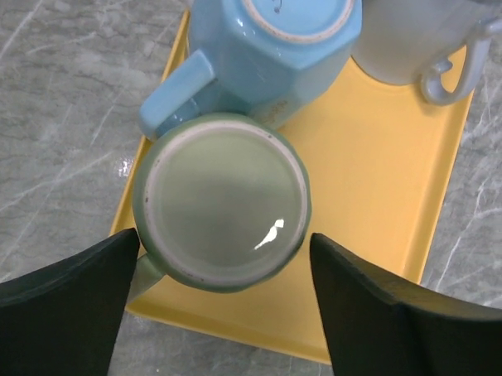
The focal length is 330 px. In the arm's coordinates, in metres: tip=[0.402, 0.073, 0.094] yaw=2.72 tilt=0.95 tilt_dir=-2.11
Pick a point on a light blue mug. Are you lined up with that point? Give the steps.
Light blue mug: at (278, 50)
Spot straight below the gripper: (222, 239)
Error right in the image ≈ 0.017 m
Error up in the image ≈ 0.073 m
Image right, in the arm's axes = (cos(yaw), sin(yaw)) = (cos(2.72), sin(2.72)) = (-0.912, 0.409)
Image up, in the arm's axes = (-sin(yaw), cos(yaw)) = (-0.409, -0.912)
Move = error right × image right + error up × image up = 0.017 × (-0.912, 0.409) + 0.073 × (-0.409, -0.912) = (-0.045, -0.060) m
Target = tip + move = (0.402, 0.073) + (-0.045, -0.060) = (0.357, 0.013) m
Distance to move = √((-0.045)² + (-0.060)²) = 0.075 m
Lined up (within 0.02 m)? 0.075 ≥ 0.02, so no
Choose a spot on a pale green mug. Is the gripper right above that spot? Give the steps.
Pale green mug: at (220, 204)
Spot straight below the gripper: (222, 239)
Error right in the image ≈ -0.002 m
Error up in the image ≈ 0.015 m
Image right, in the arm's axes = (cos(yaw), sin(yaw)) = (cos(2.72), sin(2.72)) = (-0.912, 0.409)
Image up, in the arm's axes = (-sin(yaw), cos(yaw)) = (-0.409, -0.912)
Move = error right × image right + error up × image up = -0.002 × (-0.912, 0.409) + 0.015 × (-0.409, -0.912) = (-0.004, -0.014) m
Target = tip + move = (0.402, 0.073) + (-0.004, -0.014) = (0.398, 0.059) m
Distance to move = √((-0.004)² + (-0.014)²) = 0.015 m
Lined up (within 0.02 m)? 0.015 < 0.02, so yes
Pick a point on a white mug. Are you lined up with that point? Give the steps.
White mug: at (419, 42)
Spot straight below the gripper: (222, 239)
Error right in the image ≈ 0.126 m
Error up in the image ≈ 0.121 m
Image right, in the arm's axes = (cos(yaw), sin(yaw)) = (cos(2.72), sin(2.72)) = (-0.912, 0.409)
Image up, in the arm's axes = (-sin(yaw), cos(yaw)) = (-0.409, -0.912)
Move = error right × image right + error up × image up = 0.126 × (-0.912, 0.409) + 0.121 × (-0.409, -0.912) = (-0.164, -0.059) m
Target = tip + move = (0.402, 0.073) + (-0.164, -0.059) = (0.238, 0.014) m
Distance to move = √((-0.164)² + (-0.059)²) = 0.174 m
Lined up (within 0.02 m)? 0.174 ≥ 0.02, so no
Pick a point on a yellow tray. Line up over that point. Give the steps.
Yellow tray: at (378, 181)
Spot straight below the gripper: (222, 239)
Error right in the image ≈ 0.127 m
Error up in the image ≈ 0.039 m
Image right, in the arm's axes = (cos(yaw), sin(yaw)) = (cos(2.72), sin(2.72)) = (-0.912, 0.409)
Image up, in the arm's axes = (-sin(yaw), cos(yaw)) = (-0.409, -0.912)
Move = error right × image right + error up × image up = 0.127 × (-0.912, 0.409) + 0.039 × (-0.409, -0.912) = (-0.132, 0.016) m
Target = tip + move = (0.402, 0.073) + (-0.132, 0.016) = (0.270, 0.089) m
Distance to move = √((-0.132)² + 0.016²) = 0.133 m
Lined up already (within 0.02 m)? 0.133 ≥ 0.02, so no
